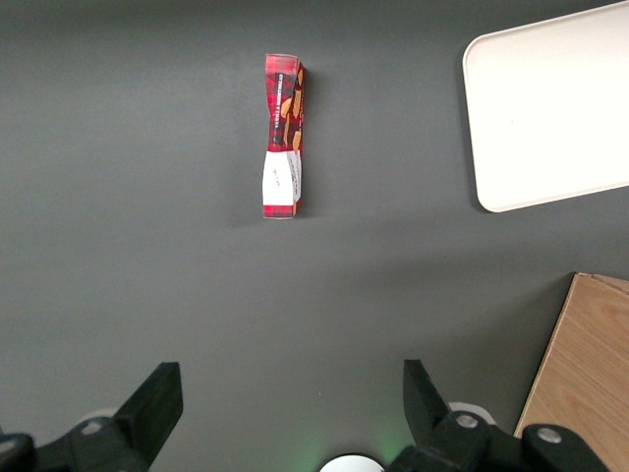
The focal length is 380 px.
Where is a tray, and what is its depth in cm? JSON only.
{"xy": [549, 108], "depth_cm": 57.1}
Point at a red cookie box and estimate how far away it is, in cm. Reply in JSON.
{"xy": [283, 139], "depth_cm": 50.1}
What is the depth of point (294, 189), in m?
0.528
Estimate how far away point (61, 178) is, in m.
0.613
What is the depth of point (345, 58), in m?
0.565
